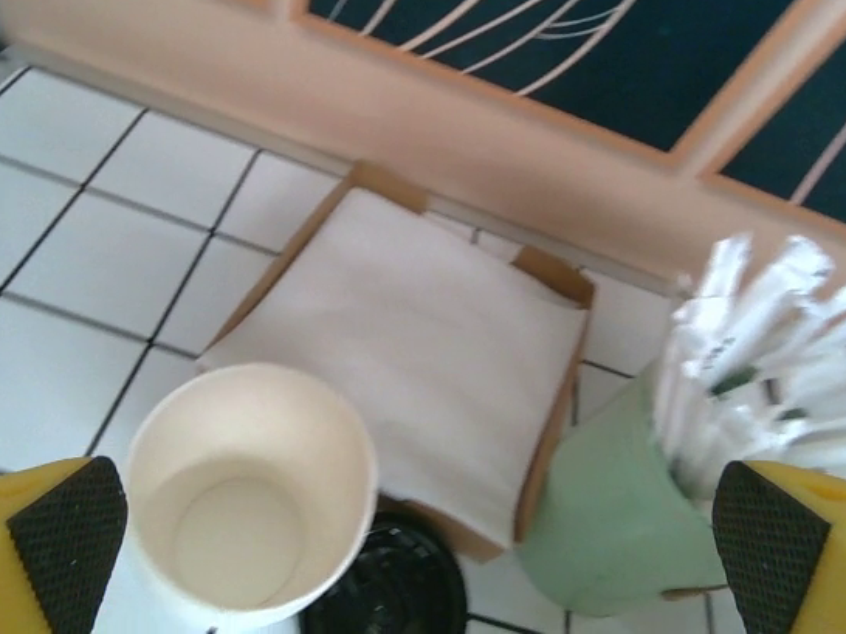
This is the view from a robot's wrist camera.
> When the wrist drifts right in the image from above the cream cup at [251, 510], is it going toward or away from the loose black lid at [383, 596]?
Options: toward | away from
toward
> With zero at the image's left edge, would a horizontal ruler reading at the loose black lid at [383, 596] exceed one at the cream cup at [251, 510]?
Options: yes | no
yes
